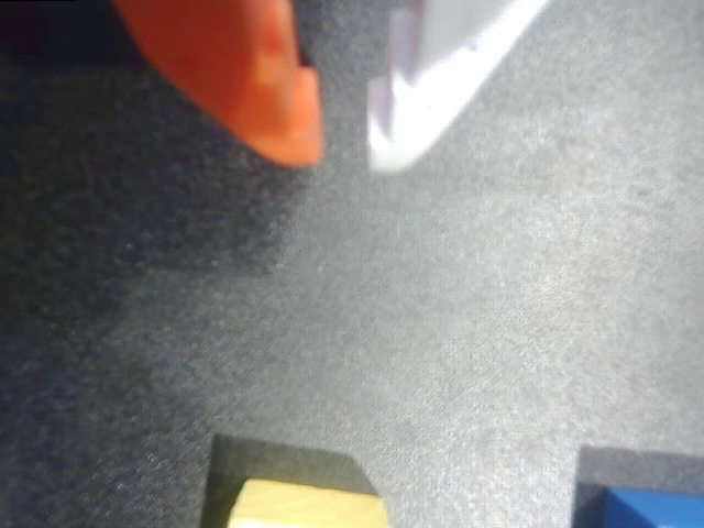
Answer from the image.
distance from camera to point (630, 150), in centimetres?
around 12 centimetres
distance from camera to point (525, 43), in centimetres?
around 12 centimetres
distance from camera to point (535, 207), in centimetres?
around 11 centimetres
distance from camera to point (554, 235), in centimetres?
around 11 centimetres
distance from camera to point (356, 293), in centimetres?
around 11 centimetres
